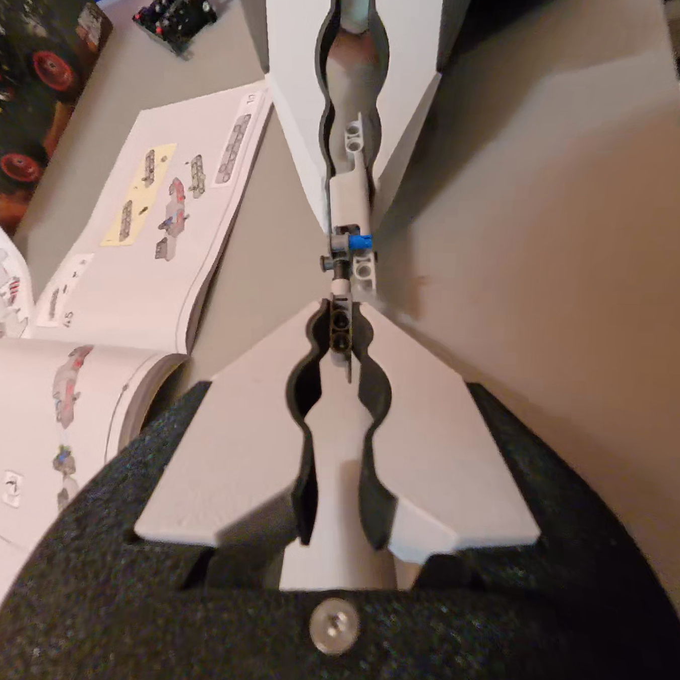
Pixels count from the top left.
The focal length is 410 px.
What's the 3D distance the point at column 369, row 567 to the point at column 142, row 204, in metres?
~0.256 m

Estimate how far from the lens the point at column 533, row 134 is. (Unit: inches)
7.3 in.

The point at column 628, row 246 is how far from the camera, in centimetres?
15.2 cm.

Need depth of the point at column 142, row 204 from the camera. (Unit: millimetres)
270 mm, roughly.

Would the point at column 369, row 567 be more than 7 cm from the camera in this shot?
yep

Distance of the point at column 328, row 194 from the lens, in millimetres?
I'd say 169 mm.

